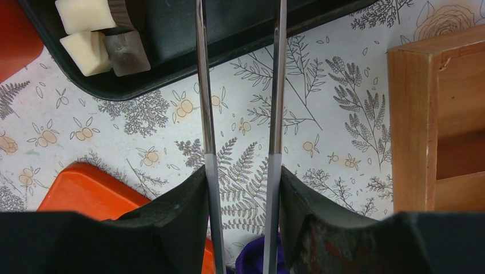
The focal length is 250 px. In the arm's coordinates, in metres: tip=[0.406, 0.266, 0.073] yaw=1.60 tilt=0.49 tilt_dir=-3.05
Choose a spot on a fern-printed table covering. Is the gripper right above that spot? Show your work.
Fern-printed table covering: at (135, 137)
Where the gripper would land: (247, 131)
Error right in the image ≈ -0.099 m
Error up in the image ≈ -0.006 m
Image right, in the arm's axes = (cos(yaw), sin(yaw)) = (cos(1.60), sin(1.60)) = (-0.029, 1.000)
Image up, in the arm's axes = (-sin(yaw), cos(yaw)) = (-1.000, -0.029)
Move = error right × image right + error up × image up = -0.099 × (-0.029, 1.000) + (-0.006) × (-1.000, -0.029) = (0.009, -0.099) m
Target = tip + move = (0.406, 0.266) + (0.009, -0.099) = (0.415, 0.167) m
Distance to move = √(0.009² + (-0.099)²) = 0.099 m
Lined up (within 0.02 m)? 0.099 ≥ 0.02, so no
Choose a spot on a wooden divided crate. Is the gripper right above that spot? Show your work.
Wooden divided crate: at (437, 65)
Where the gripper would land: (247, 131)
Error right in the image ≈ 0.109 m
Error up in the image ≈ 0.060 m
Image right, in the arm's axes = (cos(yaw), sin(yaw)) = (cos(1.60), sin(1.60)) = (-0.029, 1.000)
Image up, in the arm's axes = (-sin(yaw), cos(yaw)) = (-1.000, -0.029)
Move = error right × image right + error up × image up = 0.109 × (-0.029, 1.000) + 0.060 × (-1.000, -0.029) = (-0.063, 0.107) m
Target = tip + move = (0.406, 0.266) + (-0.063, 0.107) = (0.343, 0.373) m
Distance to move = √((-0.063)² + 0.107²) = 0.124 m
Lined up (within 0.02 m)? 0.124 ≥ 0.02, so no
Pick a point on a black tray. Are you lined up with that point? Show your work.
Black tray: at (239, 19)
Where the gripper would land: (247, 131)
Error right in the image ≈ -0.005 m
Error up in the image ≈ 0.087 m
Image right, in the arm's axes = (cos(yaw), sin(yaw)) = (cos(1.60), sin(1.60)) = (-0.029, 1.000)
Image up, in the arm's axes = (-sin(yaw), cos(yaw)) = (-1.000, -0.029)
Move = error right × image right + error up × image up = -0.005 × (-0.029, 1.000) + 0.087 × (-1.000, -0.029) = (-0.087, -0.008) m
Target = tip + move = (0.406, 0.266) + (-0.087, -0.008) = (0.319, 0.258) m
Distance to move = √((-0.087)² + (-0.008)²) = 0.087 m
Lined up (within 0.02 m)? 0.087 ≥ 0.02, so no
